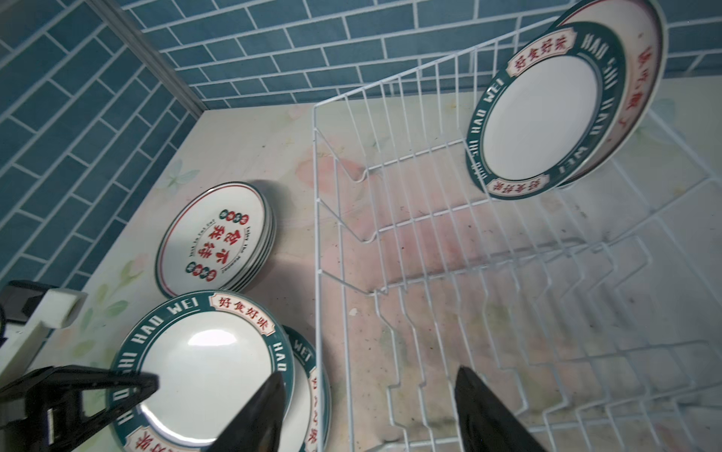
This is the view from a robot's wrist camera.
To sit at the horizontal centre of the frame, the dish rack @ column 562, row 290 should move left.
Sliding the plate @ column 547, row 107 over to the dish rack @ column 562, row 290 would move it in the image in this vertical direction: down.
Looking at the plate @ column 547, row 107, you'd find the gripper off to the left in this shot.
